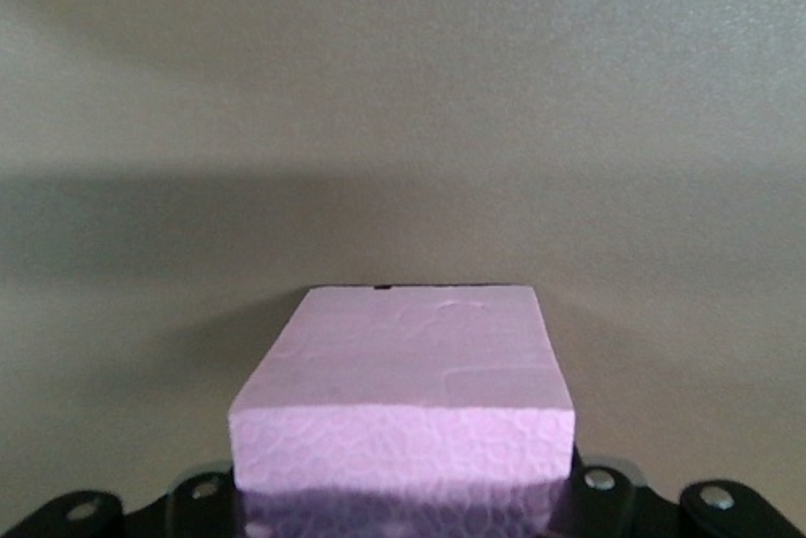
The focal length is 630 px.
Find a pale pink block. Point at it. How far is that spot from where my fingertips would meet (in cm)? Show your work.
Where the fingertips would meet: pixel (418, 417), depth ~ 16.4 cm
Pale pink block: pixel (417, 393), depth ~ 10.9 cm
Forward = object depth - fingertip depth = 10.9 - 16.4 = -5.5 cm
Right of the fingertips ~ 0.4 cm
Down from the fingertips ~ -2.4 cm
Distance = sqrt(forward**2 + right**2 + down**2) = sqrt((-5.5)**2 + 0.4**2 + (-2.4)**2) = 6.0 cm
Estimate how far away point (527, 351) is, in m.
0.13
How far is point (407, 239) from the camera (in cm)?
17.2
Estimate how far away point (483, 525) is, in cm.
10.8
